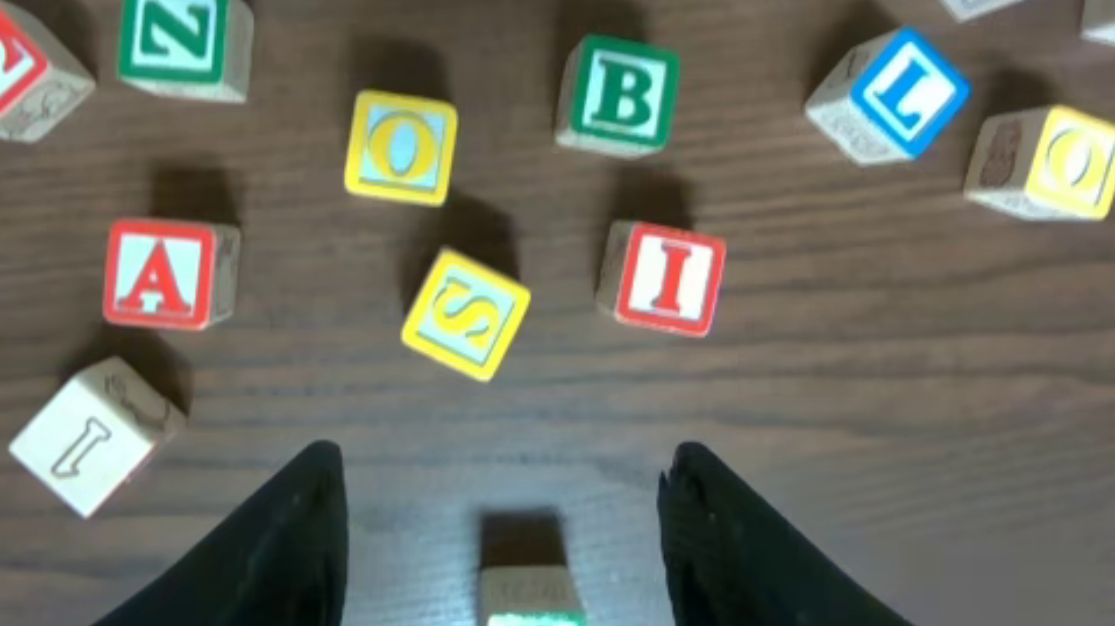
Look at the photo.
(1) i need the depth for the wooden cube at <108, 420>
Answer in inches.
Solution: 8.3 inches
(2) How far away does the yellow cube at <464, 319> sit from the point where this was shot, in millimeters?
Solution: 220 millimeters
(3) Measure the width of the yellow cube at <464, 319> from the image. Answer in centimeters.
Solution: 3.0 centimeters
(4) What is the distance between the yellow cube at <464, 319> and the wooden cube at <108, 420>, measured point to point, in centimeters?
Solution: 10.4 centimeters
